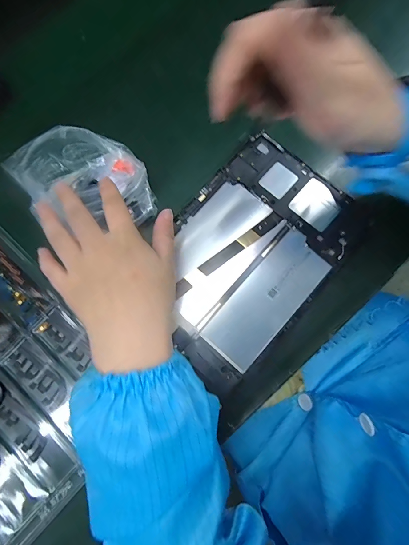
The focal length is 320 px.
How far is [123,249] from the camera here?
0.742 feet

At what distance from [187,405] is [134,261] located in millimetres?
102

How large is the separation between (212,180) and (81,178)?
5.14 inches

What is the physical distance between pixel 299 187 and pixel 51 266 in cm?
24.1

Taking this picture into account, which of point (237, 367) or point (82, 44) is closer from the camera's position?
point (237, 367)

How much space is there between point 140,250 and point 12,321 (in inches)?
6.97

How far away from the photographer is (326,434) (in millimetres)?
335

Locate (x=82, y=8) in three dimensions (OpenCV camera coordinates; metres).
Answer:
(-0.148, -0.320, 0.382)

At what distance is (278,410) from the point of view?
40.8 cm

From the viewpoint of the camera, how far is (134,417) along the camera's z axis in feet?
0.610

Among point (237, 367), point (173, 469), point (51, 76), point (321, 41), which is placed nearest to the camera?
point (321, 41)

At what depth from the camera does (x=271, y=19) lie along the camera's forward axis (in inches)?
5.64

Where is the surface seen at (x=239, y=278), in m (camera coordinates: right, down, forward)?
(0.034, 0.006, 0.300)

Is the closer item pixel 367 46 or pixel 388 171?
pixel 367 46

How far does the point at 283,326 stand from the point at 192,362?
0.089 m

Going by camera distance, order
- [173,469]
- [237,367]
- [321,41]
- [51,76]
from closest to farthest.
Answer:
[321,41] < [173,469] < [237,367] < [51,76]

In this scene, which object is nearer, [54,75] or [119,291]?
[119,291]

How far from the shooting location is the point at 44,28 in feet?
1.257

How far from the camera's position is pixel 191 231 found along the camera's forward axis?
0.309 m

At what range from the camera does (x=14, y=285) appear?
0.327m

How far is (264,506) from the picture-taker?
42.6 centimetres

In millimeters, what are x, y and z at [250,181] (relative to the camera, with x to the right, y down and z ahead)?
(46, -92, 316)

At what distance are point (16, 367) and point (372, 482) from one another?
13.49 inches
